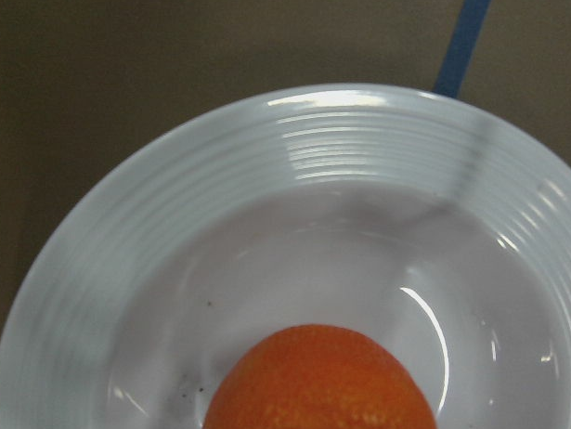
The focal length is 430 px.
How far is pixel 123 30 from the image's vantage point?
0.486ft

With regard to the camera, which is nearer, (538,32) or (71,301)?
(71,301)

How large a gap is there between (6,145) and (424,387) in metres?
0.176

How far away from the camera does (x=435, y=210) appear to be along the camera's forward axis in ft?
0.459

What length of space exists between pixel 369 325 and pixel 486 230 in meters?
0.054

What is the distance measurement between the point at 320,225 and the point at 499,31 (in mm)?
100

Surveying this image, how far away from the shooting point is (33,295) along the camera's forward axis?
118 millimetres

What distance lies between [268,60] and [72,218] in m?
0.085

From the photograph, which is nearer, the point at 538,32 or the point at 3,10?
the point at 3,10

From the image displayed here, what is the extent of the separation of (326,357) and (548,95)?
0.434 feet

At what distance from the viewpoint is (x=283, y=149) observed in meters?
0.128

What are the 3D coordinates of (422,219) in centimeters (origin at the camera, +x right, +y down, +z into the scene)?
(4.5, 0.2, 14.3)

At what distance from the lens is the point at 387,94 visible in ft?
0.403

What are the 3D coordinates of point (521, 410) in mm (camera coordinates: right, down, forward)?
(85, 71, 155)

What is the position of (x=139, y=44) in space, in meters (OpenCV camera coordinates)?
(-0.050, -0.059, 0.149)

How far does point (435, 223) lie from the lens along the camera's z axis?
14.3 cm

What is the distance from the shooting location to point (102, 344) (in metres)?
0.131

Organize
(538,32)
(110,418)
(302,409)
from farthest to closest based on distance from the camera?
(538,32) > (110,418) > (302,409)

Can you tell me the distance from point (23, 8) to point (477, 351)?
20.1cm

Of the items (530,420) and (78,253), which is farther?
(530,420)

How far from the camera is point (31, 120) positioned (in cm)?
14.8

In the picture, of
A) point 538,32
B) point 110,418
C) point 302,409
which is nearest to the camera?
point 302,409

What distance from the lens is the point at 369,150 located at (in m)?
0.131
